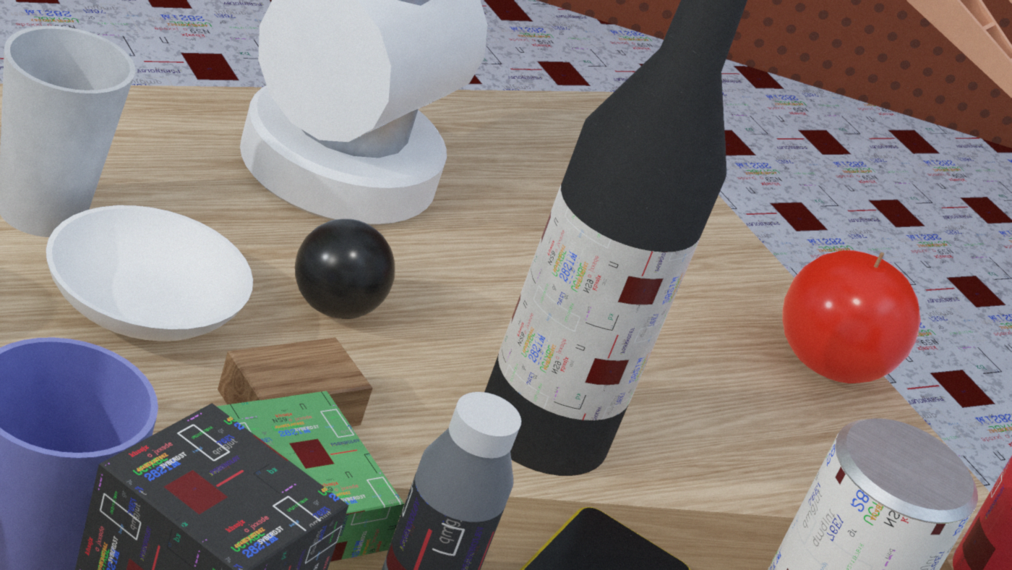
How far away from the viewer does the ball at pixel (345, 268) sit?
Around 98.5 cm

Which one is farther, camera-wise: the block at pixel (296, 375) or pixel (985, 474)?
Pixel (985, 474)

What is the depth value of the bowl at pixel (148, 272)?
Around 99.7 cm

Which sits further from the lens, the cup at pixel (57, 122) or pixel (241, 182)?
Pixel (241, 182)

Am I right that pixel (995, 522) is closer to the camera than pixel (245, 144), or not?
Yes

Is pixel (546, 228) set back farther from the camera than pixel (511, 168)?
No

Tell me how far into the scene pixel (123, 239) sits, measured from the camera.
Around 100.1 cm

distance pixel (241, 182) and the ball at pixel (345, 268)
Around 15.4 cm

